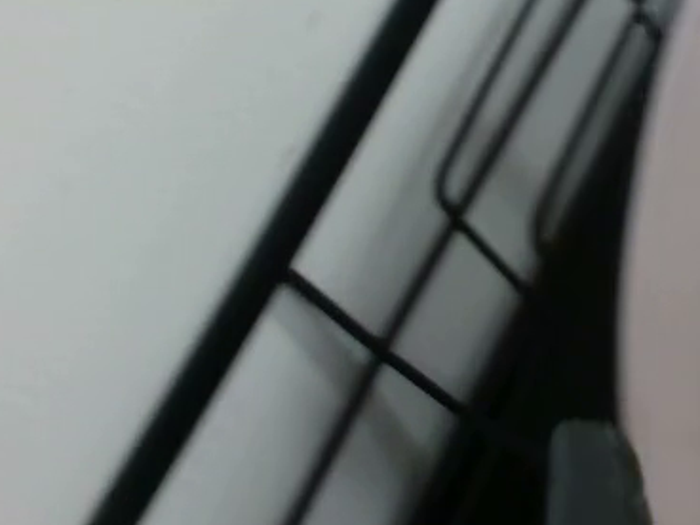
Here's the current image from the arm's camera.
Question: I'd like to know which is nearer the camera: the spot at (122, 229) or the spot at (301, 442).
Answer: The spot at (122, 229), I think.

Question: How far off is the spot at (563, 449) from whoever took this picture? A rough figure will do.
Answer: That's 0.11 metres.

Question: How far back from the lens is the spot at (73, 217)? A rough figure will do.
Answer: Roughly 0.23 metres.

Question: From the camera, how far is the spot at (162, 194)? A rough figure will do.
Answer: The camera is 0.24 metres from the spot at (162, 194).

